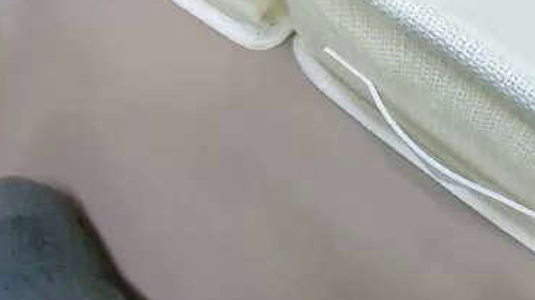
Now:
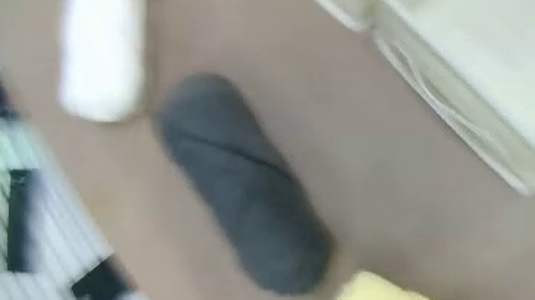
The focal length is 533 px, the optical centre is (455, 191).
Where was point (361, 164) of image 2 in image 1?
out of view
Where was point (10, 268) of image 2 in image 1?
out of view
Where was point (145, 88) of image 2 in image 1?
out of view
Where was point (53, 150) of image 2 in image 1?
out of view
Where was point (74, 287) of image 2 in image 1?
out of view
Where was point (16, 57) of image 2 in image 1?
out of view
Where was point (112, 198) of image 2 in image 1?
out of view
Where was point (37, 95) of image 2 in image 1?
out of view
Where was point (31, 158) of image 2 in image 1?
out of view
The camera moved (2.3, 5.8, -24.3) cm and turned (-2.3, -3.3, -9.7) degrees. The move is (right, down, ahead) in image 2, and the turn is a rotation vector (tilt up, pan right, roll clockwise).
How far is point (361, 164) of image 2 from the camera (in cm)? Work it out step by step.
Match in image 1: out of view, so can't triangulate
Depth ≈ 49.0 cm
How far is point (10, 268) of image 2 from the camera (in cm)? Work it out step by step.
Match in image 1: out of view, so can't triangulate
Depth ≈ 56.9 cm
